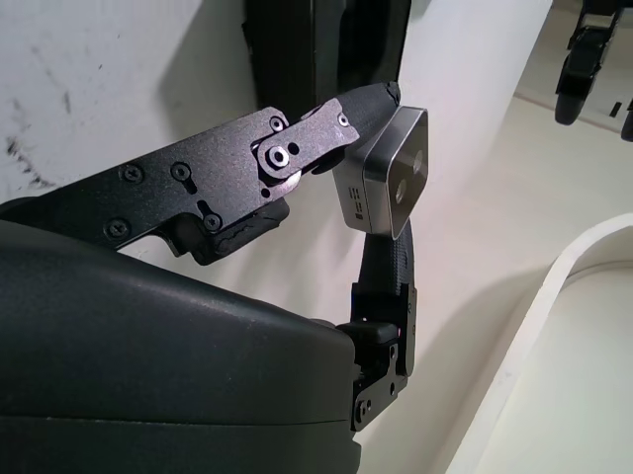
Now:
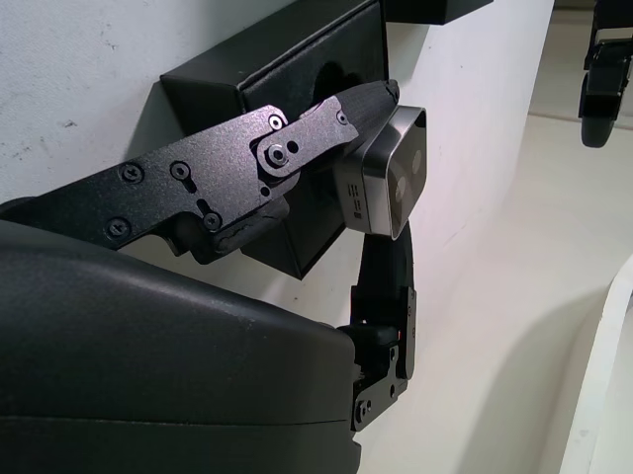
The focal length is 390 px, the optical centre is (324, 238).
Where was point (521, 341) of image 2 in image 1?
[469, 301]
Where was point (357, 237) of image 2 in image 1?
hidden
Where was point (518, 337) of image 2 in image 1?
[467, 297]
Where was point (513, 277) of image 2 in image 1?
[472, 245]
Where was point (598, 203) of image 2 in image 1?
[559, 190]
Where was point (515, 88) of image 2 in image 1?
[508, 60]
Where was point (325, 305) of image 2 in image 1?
[317, 211]
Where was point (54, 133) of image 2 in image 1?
out of view
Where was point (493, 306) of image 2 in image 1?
[449, 267]
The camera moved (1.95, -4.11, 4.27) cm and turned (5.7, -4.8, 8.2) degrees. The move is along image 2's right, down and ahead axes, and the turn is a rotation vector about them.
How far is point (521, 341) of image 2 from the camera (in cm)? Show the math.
Same point in image 1: (469, 301)
Lens distortion: small
With the camera's turn undone = (469, 301) rotated by (-5.7, 4.8, -8.2) degrees = (522, 319)
Shift in y = 319 - 341 = -22 px
Pixels from centre = 319 - 238 = 81 px
Depth = (focal length * move down - pixels from centre * move ahead) / shift = (390 * (-4.11) - 81 * 4.27) / (-22) = (-1602.9 - 345.87) / (-22) = -1948.77 / (-22) = 88.6 cm
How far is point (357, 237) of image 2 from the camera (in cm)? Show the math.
Same point in image 1: hidden, so can't triangulate
Depth by eye ≈ 30.0 cm
